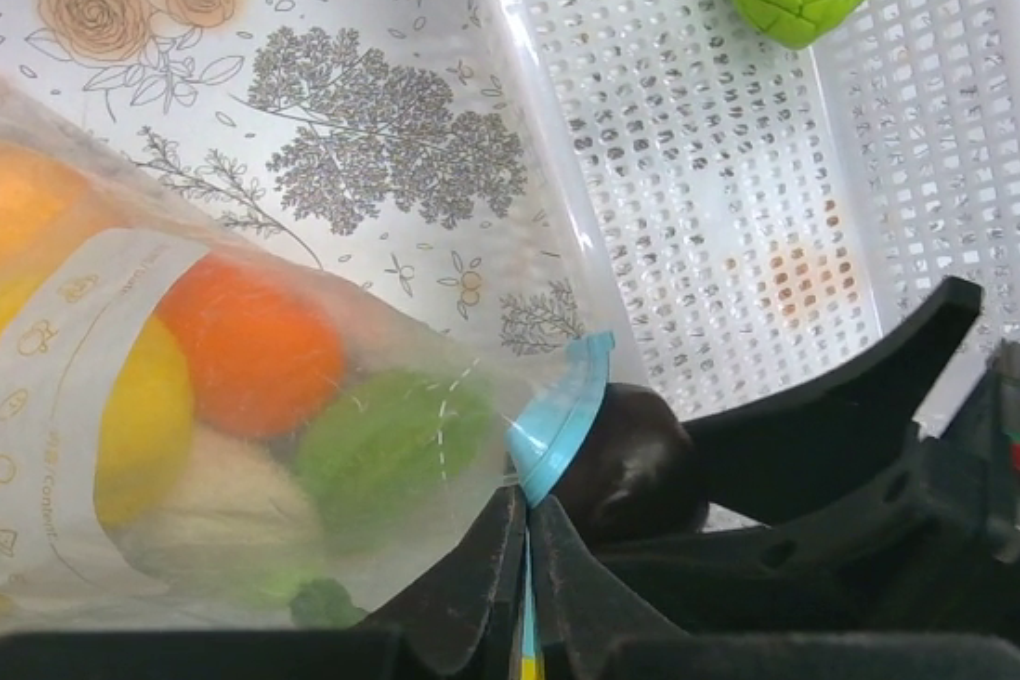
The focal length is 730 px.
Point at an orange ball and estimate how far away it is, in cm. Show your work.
Location: (264, 357)
Edge pixels: (178, 282), (311, 415)
Apparent size = √((311 − 178)² + (415 − 282)²) = 188 px
Physical size ≈ 6.6 cm
Depth = focal length × physical size / apparent size = 730 × 6.6 / 188 = 25.6 cm
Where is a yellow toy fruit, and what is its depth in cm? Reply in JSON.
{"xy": [145, 433], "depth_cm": 24.3}
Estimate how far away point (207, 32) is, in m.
0.304
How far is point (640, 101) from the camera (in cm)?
37.5
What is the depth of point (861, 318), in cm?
44.8
